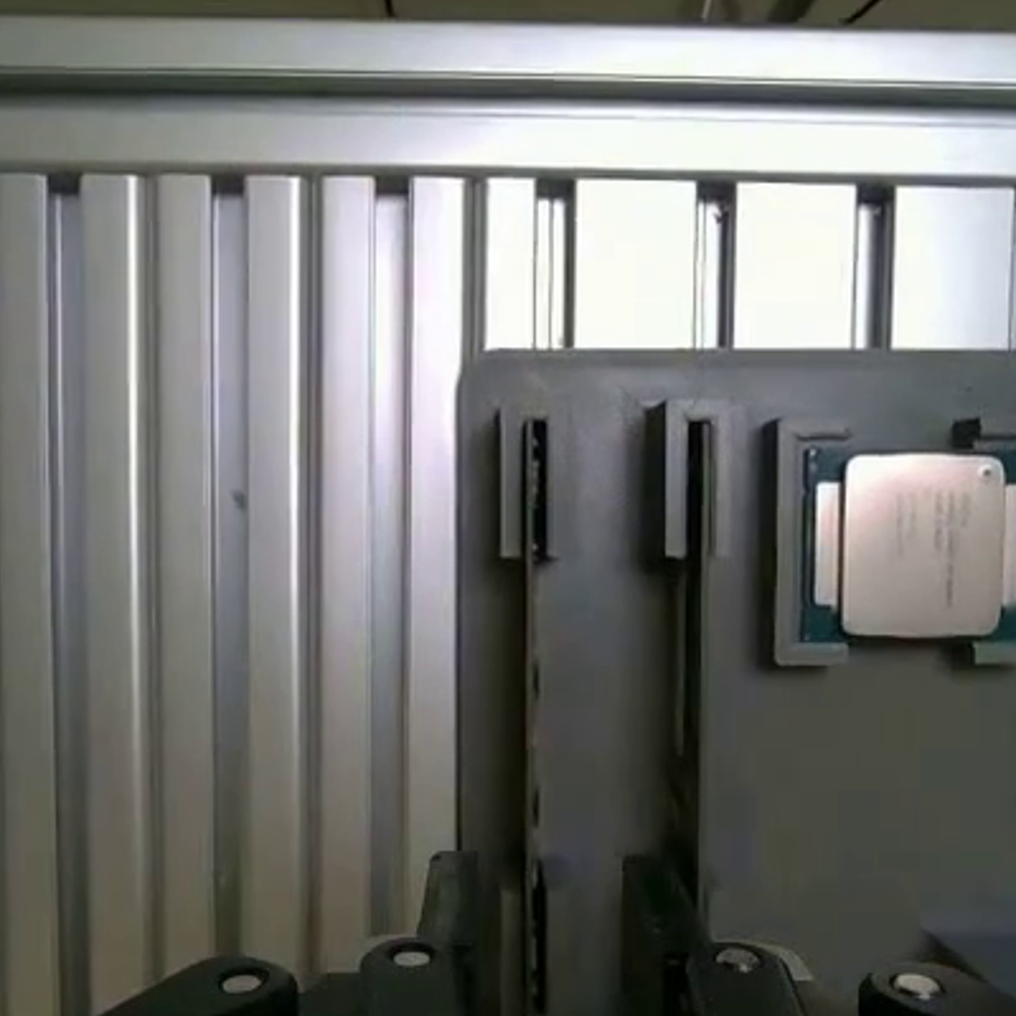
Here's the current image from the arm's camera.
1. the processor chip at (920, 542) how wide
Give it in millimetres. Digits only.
38
